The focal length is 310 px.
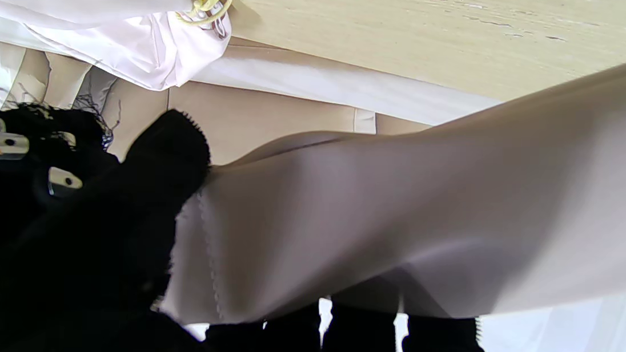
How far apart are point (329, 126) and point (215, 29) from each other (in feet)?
0.72

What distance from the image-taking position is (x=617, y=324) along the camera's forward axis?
16.23 inches

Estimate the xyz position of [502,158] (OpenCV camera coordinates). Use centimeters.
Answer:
(4.8, -0.4, 8.2)

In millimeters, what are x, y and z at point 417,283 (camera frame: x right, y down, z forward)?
(30, 31, 93)

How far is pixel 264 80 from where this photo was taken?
1.753ft

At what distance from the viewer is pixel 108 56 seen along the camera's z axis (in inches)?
18.06

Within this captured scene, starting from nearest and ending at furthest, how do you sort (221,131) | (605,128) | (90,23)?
(605,128)
(90,23)
(221,131)

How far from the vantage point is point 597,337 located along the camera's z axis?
1.368 ft

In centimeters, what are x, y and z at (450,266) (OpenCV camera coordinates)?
(3.9, 2.5, 9.1)

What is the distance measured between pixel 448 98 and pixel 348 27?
19.6 cm

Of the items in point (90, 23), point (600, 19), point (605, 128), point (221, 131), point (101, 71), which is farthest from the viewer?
point (101, 71)

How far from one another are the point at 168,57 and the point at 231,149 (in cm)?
17.8

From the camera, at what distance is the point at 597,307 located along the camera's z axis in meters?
0.42

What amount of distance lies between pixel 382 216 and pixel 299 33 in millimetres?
400

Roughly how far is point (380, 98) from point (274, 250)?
1.430 feet

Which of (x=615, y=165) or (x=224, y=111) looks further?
(x=224, y=111)

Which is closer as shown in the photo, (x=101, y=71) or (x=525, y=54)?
(x=525, y=54)

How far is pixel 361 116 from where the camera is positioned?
49.1cm

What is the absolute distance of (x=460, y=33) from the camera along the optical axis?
28.6cm

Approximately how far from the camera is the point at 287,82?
523mm

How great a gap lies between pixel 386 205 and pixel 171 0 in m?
0.30

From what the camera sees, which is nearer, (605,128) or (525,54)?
(605,128)

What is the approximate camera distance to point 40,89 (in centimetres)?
79.0
